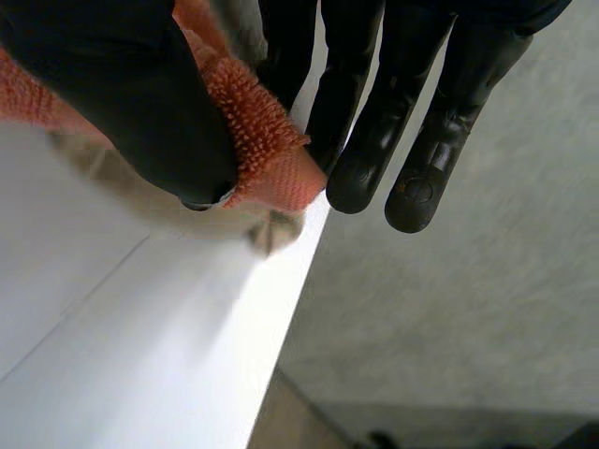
(1) How far does the spot at (413, 413) lie from the point of view of this shot? In cm, please.
Solution: 115.4 centimeters
(2) How far from the camera would you say the spot at (481, 267) is? In cm, please.
Solution: 79.1 centimeters
(3) dist the spot at (413, 413) to the spot at (316, 415)? In cm, please.
Solution: 35.2 centimeters
(4) What distance separates the spot at (404, 408) from the camera? In cm, please.
Solution: 115.1 centimeters
(5) Relative to the camera, is the spot at (502, 181) nearer than the spot at (318, 435)?
Solution: yes
(6) Give the 3D distance separating the spot at (481, 267) and the spot at (318, 435). In cm, please.
Solution: 89.9 centimeters
(7) How far away from the viewer does the spot at (442, 229) sit? In cm, please.
Solution: 76.5 centimeters
(8) What is the depth value of the spot at (316, 415)? In cm, please.
Solution: 132.2 centimeters
